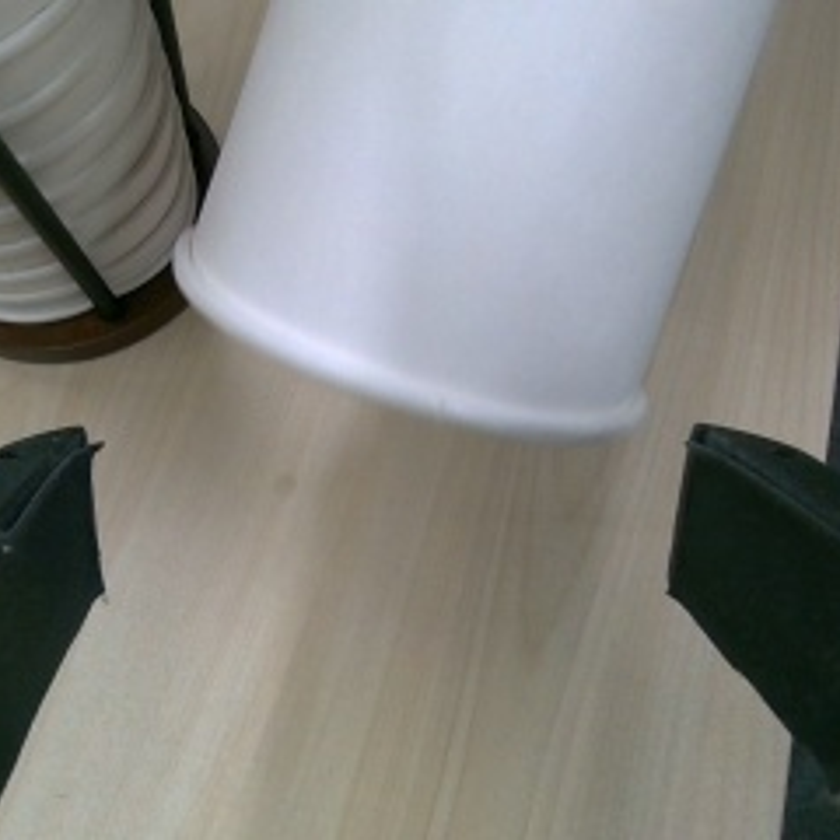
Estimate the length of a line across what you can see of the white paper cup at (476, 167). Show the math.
Physical size ~ 6.7 cm
Opposite edges: (243, 93), (689, 236)
Size in pixels = sqrt((689 - 243)**2 + (236 - 93)**2) = 468 px
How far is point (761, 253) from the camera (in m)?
0.250
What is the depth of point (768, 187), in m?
0.259
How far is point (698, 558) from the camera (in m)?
0.081
